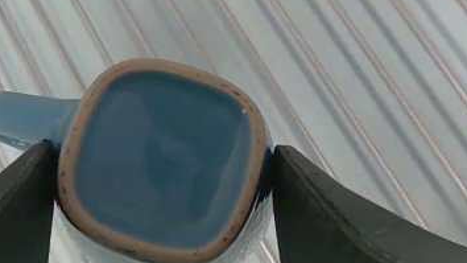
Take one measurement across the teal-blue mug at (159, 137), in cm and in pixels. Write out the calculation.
Actual size ≈ 5.2 cm
Opposite edges: (65, 219), (224, 81)
Size in pixels = √((224 - 65)² + (219 - 81)²) = 211 px
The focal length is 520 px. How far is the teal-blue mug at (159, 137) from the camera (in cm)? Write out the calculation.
Distance = focal length × actual size / size in pixels = 520 × 5.2 / 211 = 12.8 cm
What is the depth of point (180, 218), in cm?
12.1
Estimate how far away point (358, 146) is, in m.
0.29
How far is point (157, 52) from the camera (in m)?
0.33
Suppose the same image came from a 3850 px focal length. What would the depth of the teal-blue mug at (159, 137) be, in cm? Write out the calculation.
Distance = focal length × actual size / size in pixels = 3850 × 5.2 / 211 = 94.9 cm
